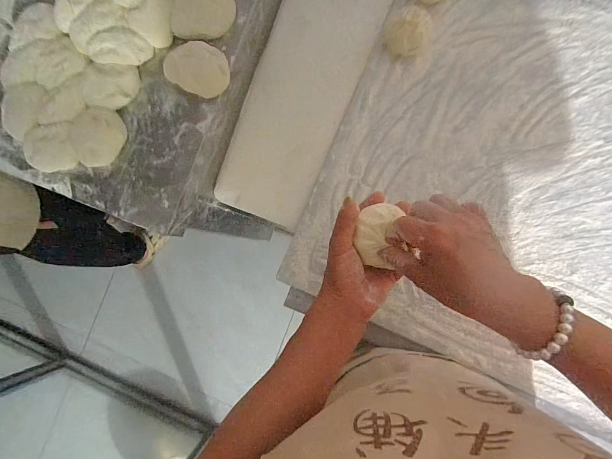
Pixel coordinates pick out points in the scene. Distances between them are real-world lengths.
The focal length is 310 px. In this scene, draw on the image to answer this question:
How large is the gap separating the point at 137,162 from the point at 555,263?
60.0cm

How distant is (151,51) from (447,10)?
1.463ft

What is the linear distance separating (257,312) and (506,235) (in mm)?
1149

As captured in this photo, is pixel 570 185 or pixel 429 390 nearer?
pixel 429 390

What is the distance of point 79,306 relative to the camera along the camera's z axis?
1.392 metres

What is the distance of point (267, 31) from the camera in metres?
0.504

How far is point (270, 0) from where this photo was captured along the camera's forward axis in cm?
48.1

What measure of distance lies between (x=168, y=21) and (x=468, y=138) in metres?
0.457

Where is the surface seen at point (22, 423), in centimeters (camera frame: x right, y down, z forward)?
(-115.5, 79.3, 128.2)

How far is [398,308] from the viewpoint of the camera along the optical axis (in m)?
0.464

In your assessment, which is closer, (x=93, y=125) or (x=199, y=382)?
(x=93, y=125)

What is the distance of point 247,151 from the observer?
1.689ft

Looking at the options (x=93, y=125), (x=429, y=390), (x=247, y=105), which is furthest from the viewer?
(x=247, y=105)

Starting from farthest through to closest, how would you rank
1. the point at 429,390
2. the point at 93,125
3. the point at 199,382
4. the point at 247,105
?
the point at 199,382
the point at 247,105
the point at 93,125
the point at 429,390

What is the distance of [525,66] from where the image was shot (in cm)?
46.4

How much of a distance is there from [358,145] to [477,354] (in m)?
0.351

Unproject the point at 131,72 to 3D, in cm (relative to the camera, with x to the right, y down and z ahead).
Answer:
(-24.2, -21.7, 43.6)

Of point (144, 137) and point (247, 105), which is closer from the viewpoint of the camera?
point (144, 137)

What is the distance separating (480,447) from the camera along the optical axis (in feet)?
0.630

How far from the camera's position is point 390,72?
48.7 centimetres

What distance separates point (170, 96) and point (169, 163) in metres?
0.096

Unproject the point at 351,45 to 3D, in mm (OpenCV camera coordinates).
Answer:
(74, -296, 506)

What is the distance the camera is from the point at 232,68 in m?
0.432
